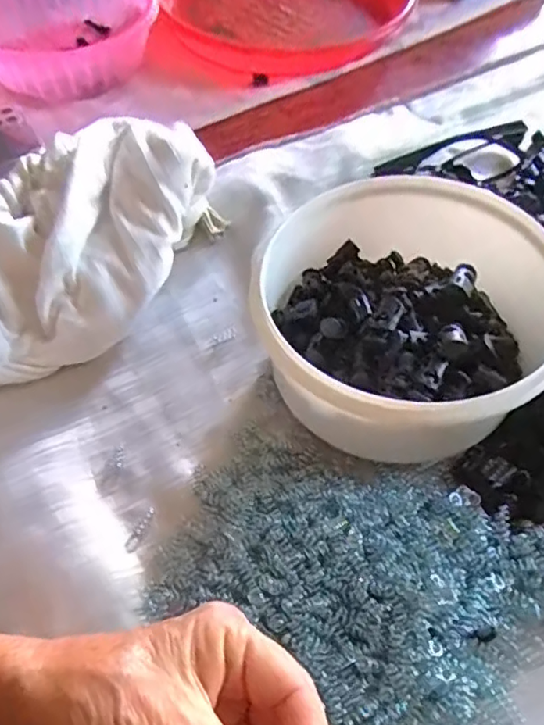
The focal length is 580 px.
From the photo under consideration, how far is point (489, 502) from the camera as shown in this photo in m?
0.305

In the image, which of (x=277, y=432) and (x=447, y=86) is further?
(x=447, y=86)

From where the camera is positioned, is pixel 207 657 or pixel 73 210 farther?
pixel 73 210

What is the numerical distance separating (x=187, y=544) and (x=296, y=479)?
6.9 centimetres

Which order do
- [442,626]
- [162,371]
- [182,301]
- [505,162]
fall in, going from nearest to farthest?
[442,626] → [162,371] → [182,301] → [505,162]

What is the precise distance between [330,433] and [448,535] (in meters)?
0.080

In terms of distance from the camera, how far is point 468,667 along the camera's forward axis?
261 mm

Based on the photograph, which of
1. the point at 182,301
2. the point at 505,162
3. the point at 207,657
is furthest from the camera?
the point at 505,162

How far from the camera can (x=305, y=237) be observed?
351mm

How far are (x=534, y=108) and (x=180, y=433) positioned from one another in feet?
1.402

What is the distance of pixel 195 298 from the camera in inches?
16.59

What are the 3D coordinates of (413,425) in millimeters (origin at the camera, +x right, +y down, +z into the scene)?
(67, 32, 282)

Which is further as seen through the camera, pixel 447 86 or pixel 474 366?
pixel 447 86

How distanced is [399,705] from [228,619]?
3.97 inches

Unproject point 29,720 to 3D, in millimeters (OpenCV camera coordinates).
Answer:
(-88, 130, 193)

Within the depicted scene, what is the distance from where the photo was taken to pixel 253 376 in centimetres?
37.2

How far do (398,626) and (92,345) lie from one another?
0.824 feet

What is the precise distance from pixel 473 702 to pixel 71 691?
0.182m

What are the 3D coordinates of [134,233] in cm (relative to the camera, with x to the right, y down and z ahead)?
(-9.2, -8.2, 39.4)

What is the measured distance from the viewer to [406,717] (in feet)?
0.822

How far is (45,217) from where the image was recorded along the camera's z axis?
405 mm

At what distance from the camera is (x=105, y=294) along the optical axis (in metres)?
0.387

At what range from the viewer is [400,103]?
55.9 centimetres
